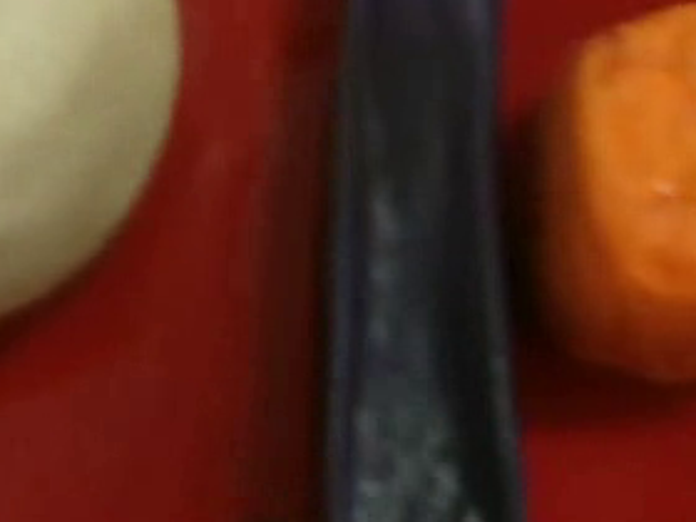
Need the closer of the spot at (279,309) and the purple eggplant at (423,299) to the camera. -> The purple eggplant at (423,299) is closer to the camera.
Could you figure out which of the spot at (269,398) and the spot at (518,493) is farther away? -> The spot at (269,398), it's more distant.
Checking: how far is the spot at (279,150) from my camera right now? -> Maybe 0.299 m.
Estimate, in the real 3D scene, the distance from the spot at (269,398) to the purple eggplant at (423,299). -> Looks like 0.050 m.
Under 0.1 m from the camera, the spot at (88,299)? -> nope
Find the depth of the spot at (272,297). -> The camera is 0.292 m from the spot at (272,297).
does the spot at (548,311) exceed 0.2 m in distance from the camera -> yep
